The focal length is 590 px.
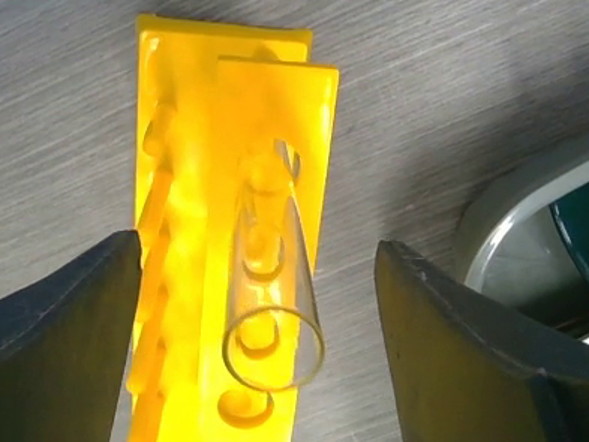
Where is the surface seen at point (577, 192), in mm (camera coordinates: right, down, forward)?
(140, -15, 296)

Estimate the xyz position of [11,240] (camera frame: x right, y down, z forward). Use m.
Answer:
(-0.143, 0.010, 0.289)

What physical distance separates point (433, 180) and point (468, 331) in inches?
8.59

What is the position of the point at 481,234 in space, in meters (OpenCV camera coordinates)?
(0.077, 0.005, 0.247)

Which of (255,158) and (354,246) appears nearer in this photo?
(255,158)

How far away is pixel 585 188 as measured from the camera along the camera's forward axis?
0.965 ft

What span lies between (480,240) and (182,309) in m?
0.147

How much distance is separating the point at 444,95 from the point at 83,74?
170 mm

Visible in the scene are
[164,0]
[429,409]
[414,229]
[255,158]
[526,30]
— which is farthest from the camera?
[414,229]

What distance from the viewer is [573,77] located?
0.931 ft

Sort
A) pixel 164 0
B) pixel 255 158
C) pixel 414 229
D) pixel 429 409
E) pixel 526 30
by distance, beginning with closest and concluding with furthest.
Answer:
pixel 429 409 → pixel 255 158 → pixel 164 0 → pixel 526 30 → pixel 414 229

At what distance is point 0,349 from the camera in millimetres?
76

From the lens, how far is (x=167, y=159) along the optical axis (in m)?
0.267

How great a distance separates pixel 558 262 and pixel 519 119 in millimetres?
85

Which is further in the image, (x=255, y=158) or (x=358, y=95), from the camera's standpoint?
(x=358, y=95)

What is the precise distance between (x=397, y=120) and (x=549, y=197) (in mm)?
80

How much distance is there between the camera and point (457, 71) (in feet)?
0.909

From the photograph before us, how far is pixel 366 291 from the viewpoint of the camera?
32.0cm

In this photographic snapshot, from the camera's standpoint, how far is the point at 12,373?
0.076 metres

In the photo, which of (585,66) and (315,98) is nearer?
(315,98)

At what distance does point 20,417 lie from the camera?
0.079 m

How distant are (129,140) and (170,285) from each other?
0.074 meters

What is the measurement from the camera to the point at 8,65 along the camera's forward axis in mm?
256
